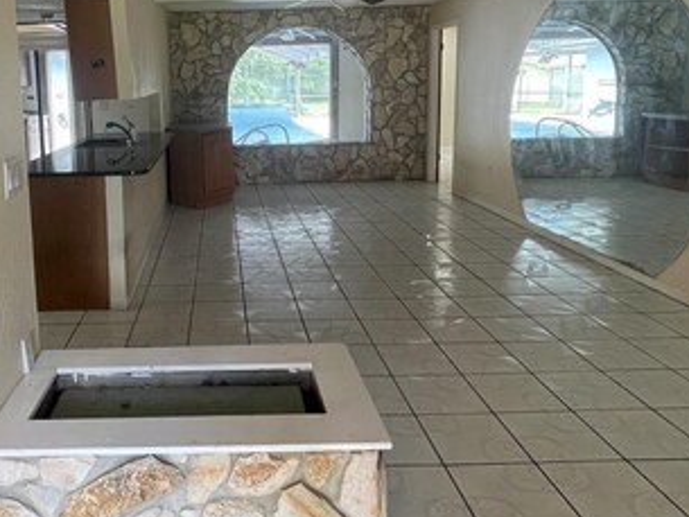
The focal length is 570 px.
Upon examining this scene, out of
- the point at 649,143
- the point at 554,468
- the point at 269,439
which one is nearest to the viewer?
the point at 269,439

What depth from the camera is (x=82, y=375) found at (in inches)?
71.7

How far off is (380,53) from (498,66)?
7.26ft

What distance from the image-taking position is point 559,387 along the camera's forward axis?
3.07 meters

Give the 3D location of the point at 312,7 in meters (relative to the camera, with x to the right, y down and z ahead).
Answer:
(-0.43, -3.33, 7.29)

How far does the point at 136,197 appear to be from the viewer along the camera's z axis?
4067 millimetres

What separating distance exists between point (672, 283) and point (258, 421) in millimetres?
3548

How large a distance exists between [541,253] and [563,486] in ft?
10.1

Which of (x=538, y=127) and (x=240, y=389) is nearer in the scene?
(x=240, y=389)

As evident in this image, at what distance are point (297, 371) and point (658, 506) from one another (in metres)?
1.29

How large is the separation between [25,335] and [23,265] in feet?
0.75

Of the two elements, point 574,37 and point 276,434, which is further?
point 574,37

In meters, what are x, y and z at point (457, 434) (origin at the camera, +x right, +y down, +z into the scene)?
(0.41, 0.68, 2.62)

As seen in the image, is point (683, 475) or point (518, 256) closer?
point (683, 475)

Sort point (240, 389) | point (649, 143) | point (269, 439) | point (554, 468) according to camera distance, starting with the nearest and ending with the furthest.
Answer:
1. point (269, 439)
2. point (240, 389)
3. point (554, 468)
4. point (649, 143)

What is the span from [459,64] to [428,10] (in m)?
1.31

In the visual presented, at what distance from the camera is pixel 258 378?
1942 millimetres

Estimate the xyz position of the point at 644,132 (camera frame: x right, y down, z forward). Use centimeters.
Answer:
(194, -90, 434)

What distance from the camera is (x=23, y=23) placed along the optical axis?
516cm

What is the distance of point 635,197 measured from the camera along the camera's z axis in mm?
4623

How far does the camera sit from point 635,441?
271 centimetres

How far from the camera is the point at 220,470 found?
157 centimetres

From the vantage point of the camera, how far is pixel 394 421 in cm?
267
